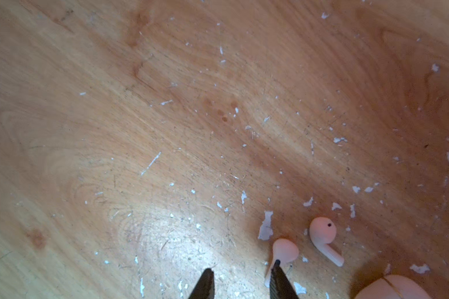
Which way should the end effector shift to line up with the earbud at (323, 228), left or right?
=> Right.
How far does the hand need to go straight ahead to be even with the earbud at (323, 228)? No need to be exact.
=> Approximately 3 cm.
